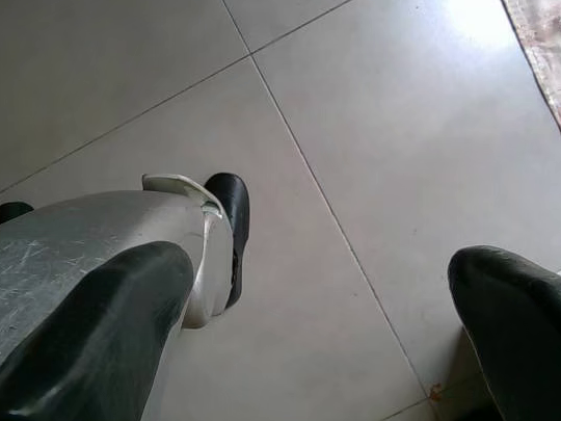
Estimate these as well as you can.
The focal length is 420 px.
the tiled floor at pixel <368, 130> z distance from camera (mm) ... 626
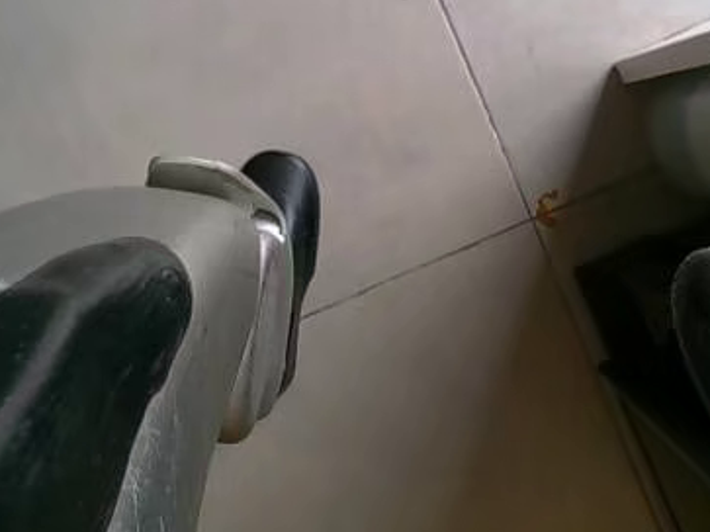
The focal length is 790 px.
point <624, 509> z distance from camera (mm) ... 705
